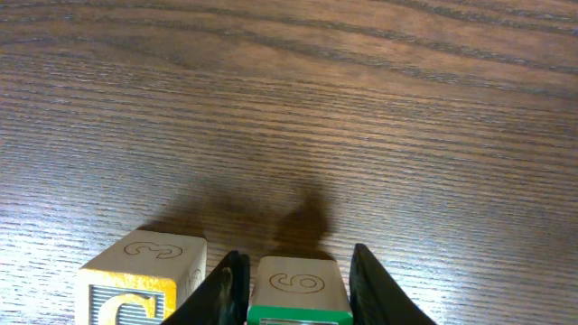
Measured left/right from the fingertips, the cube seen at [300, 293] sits 4 mm right.
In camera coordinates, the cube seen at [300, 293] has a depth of 87 mm.
